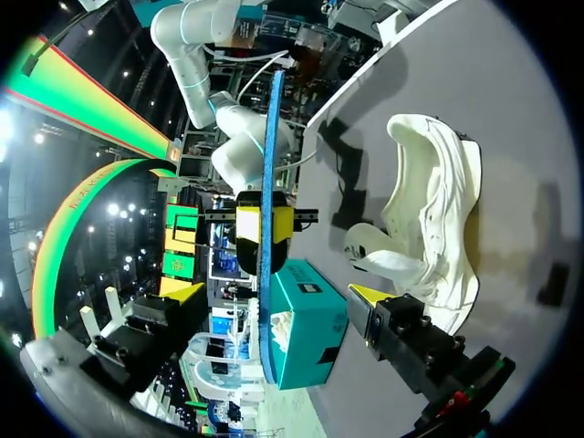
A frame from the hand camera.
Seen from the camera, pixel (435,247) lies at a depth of 13 centimeters.
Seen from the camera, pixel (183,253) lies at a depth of 602 centimeters.
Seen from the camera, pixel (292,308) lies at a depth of 37 centimeters.
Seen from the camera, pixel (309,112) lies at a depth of 276 centimeters.
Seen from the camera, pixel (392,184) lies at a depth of 31 centimeters.
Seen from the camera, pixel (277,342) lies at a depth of 53 centimeters.
